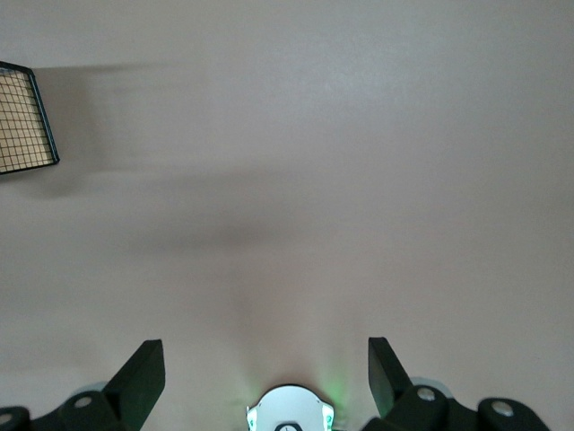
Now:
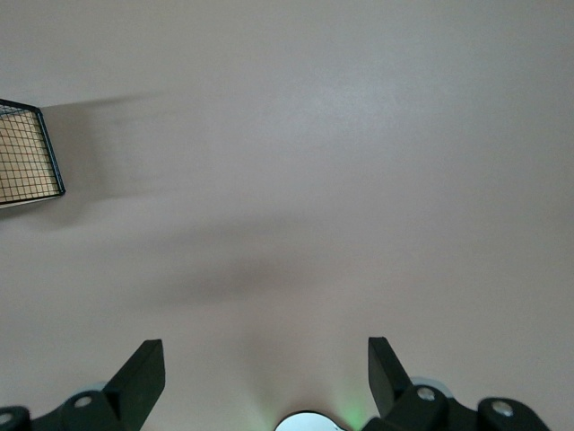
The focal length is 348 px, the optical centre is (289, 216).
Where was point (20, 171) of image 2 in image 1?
[13, 139]
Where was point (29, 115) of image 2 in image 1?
[20, 77]
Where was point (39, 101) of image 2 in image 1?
[32, 62]
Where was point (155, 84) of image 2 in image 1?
[158, 54]
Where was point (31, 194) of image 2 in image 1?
[25, 163]
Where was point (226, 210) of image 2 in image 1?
[226, 190]
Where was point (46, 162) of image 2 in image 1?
[39, 129]
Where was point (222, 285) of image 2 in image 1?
[218, 263]
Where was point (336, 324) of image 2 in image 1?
[326, 306]
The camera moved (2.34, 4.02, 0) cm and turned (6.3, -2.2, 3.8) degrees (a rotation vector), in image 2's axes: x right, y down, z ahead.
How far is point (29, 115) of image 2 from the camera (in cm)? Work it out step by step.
In image 1: (20, 77)
Lens distortion: small
Without the rotation = (20, 77) rotated by (-6.3, 2.2, -3.8) degrees = (42, 139)
Shift in y = 139 - 115 = 24 px
Pixels from centre = 139 - 216 = -77 px
Depth = (focal length * move down - pixels from centre * move ahead) / shift = (348 * 4.02 - (-77) * 0) / 24 = (1398.96 - 0) / 24 = 1398.96 / 24 = 58.3 cm
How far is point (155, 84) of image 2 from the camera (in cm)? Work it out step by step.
In image 1: (158, 54)
Lens distortion: small
Without the rotation = (158, 54) rotated by (-6.3, 2.2, -3.8) degrees = (170, 108)
Shift in y = 108 - 84 = 24 px
Pixels from centre = 108 - 216 = -108 px
Depth = (focal length * move down - pixels from centre * move ahead) / shift = (348 * 4.02 - (-108) * 0) / 24 = (1398.96 - 0) / 24 = 1398.96 / 24 = 58.3 cm
